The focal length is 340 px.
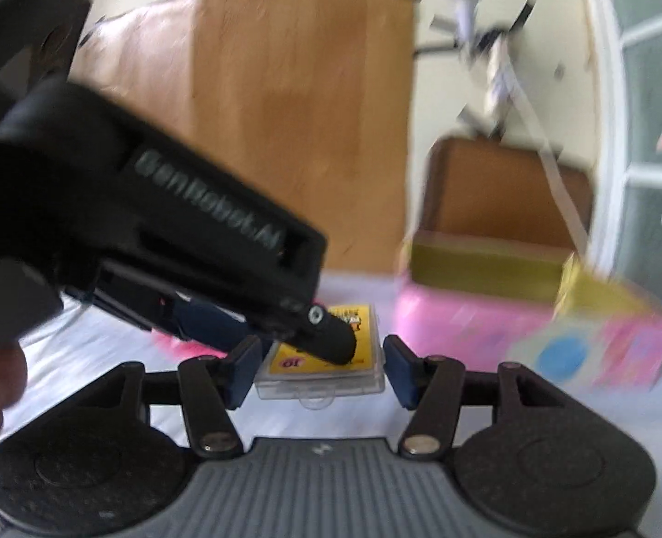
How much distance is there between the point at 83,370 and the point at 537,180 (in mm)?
702

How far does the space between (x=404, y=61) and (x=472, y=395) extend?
602 mm

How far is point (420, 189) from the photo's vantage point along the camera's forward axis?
0.59m

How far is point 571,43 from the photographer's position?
0.46m

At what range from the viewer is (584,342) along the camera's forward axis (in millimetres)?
237

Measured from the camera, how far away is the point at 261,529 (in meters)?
0.04

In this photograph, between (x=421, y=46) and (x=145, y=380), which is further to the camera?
(x=421, y=46)

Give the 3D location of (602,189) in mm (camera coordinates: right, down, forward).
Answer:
(547, -156, 517)

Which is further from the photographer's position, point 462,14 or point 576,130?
point 576,130

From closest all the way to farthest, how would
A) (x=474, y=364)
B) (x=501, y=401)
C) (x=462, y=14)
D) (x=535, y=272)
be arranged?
(x=501, y=401)
(x=474, y=364)
(x=462, y=14)
(x=535, y=272)

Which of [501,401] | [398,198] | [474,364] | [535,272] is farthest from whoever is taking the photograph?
[398,198]

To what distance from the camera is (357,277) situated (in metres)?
0.53

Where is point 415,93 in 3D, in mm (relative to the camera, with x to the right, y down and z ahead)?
(152, -311, 541)

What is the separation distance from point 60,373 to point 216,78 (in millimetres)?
564

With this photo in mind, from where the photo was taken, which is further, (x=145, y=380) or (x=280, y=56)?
(x=280, y=56)

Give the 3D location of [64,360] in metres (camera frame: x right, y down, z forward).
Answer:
(-0.227, 0.080, 0.222)

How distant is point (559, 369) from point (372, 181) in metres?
0.44

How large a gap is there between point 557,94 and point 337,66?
438 mm

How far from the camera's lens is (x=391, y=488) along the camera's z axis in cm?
4.6

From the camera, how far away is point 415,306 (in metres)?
0.27

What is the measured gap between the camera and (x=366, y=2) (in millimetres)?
487

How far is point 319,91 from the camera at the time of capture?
0.55m

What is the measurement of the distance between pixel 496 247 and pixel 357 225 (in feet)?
0.82
